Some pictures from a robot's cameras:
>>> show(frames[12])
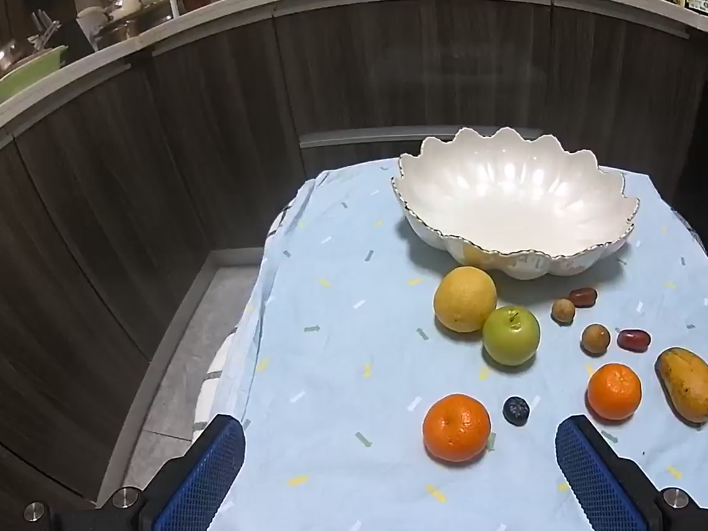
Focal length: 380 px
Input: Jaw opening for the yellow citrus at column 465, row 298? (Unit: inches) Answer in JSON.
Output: {"answer_in": 1.9}
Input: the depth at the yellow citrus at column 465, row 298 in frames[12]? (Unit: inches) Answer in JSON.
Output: {"answer_in": 12.1}
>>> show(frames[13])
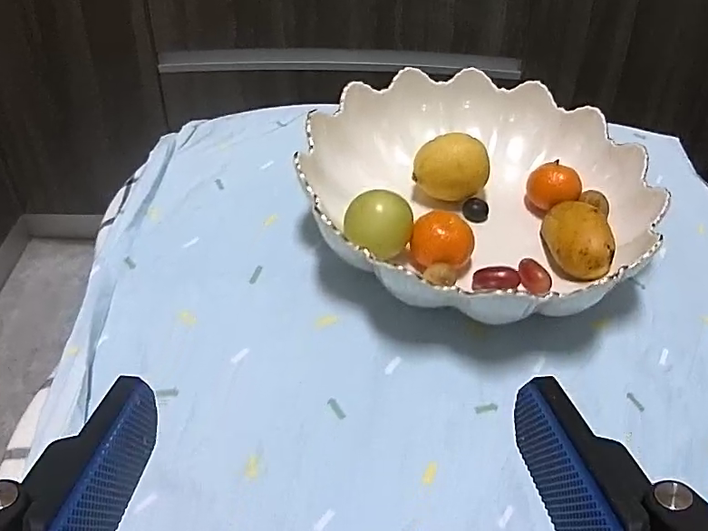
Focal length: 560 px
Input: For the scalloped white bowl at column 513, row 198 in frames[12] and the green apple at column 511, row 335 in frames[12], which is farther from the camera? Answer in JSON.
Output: {"answer": "scalloped white bowl"}
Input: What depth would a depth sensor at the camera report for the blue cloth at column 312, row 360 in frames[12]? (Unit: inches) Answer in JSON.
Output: {"answer_in": 12.7}
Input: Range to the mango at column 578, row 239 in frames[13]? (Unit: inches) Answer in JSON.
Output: {"answer_in": 14.4}
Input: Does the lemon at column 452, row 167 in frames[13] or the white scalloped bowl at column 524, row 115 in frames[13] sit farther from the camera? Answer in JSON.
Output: {"answer": "white scalloped bowl"}
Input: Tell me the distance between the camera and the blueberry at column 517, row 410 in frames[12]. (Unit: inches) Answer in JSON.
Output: {"answer_in": 10.5}
